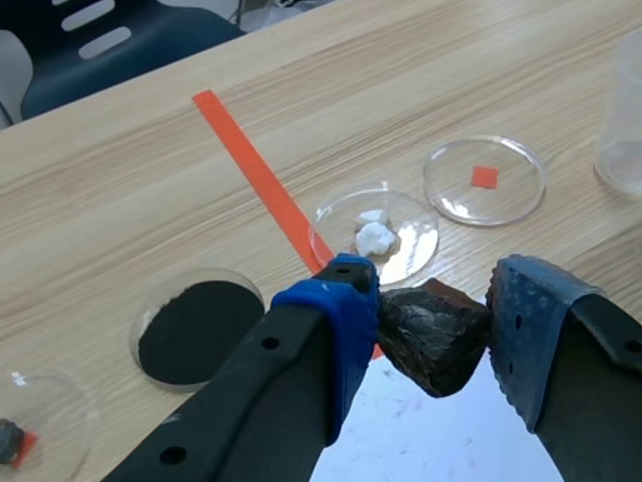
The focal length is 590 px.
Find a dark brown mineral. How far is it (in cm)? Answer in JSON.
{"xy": [433, 328], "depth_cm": 14.1}
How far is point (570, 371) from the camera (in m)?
0.115
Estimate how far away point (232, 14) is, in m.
1.865
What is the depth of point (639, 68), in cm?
39.2
